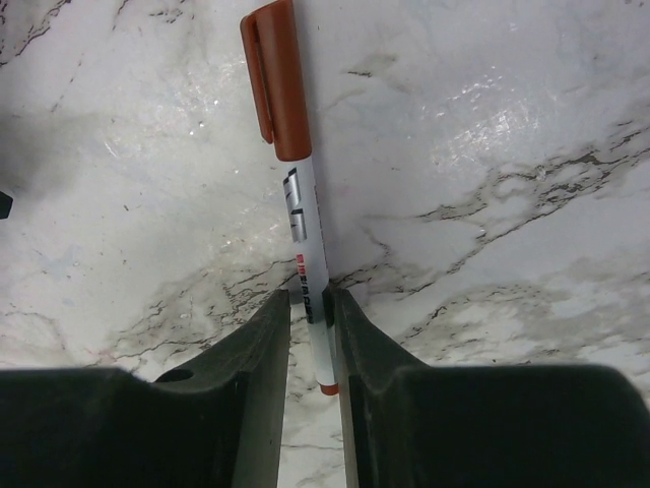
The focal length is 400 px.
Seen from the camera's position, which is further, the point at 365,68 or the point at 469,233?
the point at 469,233

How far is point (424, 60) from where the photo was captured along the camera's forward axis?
110mm

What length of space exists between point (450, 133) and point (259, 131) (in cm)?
5.8

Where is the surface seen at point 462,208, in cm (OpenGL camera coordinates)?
(4.4, 1.2, -12.9)

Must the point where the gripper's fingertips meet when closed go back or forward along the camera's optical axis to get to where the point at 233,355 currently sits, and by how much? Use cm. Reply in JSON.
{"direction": "back", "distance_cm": 6.6}

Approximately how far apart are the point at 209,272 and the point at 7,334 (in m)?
0.111

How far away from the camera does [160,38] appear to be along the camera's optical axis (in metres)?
0.114

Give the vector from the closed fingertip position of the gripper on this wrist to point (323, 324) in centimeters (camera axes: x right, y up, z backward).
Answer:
(0.4, -1.0, -0.1)

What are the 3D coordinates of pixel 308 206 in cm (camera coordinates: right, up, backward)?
(-0.6, 1.3, -12.9)

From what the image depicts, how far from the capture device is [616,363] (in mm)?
153

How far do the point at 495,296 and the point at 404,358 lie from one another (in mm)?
75

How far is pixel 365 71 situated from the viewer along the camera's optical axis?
0.113 meters

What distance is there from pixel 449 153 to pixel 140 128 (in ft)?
0.322

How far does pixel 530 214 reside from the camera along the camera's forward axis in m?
0.128

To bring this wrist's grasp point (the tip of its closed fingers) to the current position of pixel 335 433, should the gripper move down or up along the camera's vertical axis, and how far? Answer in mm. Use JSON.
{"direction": "down", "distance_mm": 71}

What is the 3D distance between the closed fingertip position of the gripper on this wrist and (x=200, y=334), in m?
0.055

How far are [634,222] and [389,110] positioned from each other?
0.283 ft

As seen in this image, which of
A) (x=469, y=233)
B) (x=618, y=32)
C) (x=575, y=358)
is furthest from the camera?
(x=575, y=358)

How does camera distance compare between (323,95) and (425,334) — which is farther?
(425,334)

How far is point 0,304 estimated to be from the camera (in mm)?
173

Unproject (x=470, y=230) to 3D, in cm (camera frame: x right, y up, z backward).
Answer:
(4.8, 0.5, -13.3)

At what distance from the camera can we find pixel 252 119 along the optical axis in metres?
0.122

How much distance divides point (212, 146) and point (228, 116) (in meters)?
0.012

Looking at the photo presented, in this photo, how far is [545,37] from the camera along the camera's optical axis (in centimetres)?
10.4

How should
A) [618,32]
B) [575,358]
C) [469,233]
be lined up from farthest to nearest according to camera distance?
[575,358] → [469,233] → [618,32]

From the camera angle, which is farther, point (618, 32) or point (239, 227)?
point (239, 227)

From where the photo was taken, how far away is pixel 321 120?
0.395ft
